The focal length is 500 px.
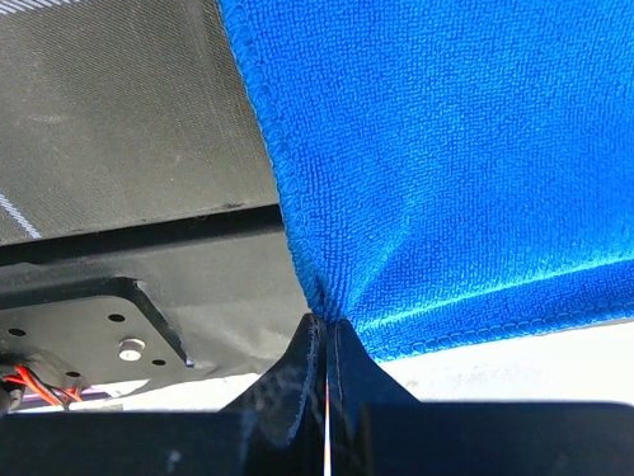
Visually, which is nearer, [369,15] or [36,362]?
[369,15]

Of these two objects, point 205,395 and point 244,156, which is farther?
point 205,395

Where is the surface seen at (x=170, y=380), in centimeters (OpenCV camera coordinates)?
(-7.4, 7.2, 25.1)

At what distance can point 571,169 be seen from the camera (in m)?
0.143

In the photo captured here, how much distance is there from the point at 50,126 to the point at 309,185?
7.2 cm

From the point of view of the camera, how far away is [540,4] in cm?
11.6

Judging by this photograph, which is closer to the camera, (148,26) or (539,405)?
(539,405)

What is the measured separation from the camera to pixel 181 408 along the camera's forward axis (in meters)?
0.282

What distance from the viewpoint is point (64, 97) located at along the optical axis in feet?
0.429

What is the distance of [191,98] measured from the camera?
13.4 centimetres

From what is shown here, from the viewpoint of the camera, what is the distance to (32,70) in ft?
0.409

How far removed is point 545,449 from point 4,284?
20.6cm

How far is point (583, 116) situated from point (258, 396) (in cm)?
11.5

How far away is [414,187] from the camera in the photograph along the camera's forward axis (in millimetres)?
139

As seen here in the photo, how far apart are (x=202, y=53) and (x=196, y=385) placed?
0.187 metres

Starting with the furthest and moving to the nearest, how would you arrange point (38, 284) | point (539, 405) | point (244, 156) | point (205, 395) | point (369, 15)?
1. point (205, 395)
2. point (38, 284)
3. point (244, 156)
4. point (369, 15)
5. point (539, 405)

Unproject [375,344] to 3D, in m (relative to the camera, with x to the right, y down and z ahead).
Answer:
(0.019, 0.035, 0.160)

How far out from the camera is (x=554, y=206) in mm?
148

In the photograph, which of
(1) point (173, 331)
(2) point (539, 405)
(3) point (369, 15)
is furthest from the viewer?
(1) point (173, 331)

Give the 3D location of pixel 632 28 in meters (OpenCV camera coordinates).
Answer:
(0.077, -0.052, 0.121)

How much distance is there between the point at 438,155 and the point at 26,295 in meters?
0.161

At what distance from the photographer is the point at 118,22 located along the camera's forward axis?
11.7cm

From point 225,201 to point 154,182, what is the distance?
0.022 m
